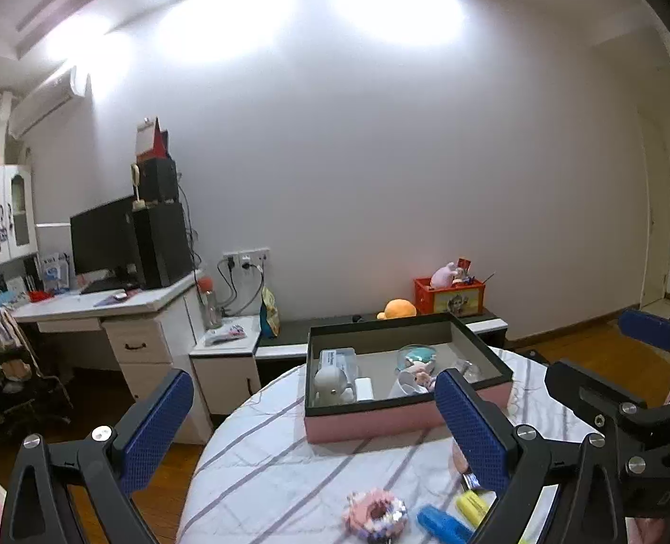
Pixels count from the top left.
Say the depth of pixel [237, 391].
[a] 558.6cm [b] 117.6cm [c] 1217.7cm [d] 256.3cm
[b]
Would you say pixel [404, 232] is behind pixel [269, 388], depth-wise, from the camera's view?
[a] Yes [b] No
[a]
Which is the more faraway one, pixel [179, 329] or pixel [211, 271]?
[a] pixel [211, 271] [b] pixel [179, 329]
[a]
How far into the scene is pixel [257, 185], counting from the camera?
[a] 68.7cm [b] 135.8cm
[b]
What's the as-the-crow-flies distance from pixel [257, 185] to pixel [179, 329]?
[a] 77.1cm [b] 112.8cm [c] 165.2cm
[a]
